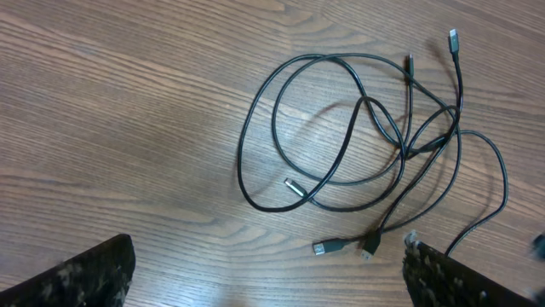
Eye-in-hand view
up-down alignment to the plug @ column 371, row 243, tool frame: 19.6 cm down.
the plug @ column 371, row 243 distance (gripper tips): 31.4 cm.
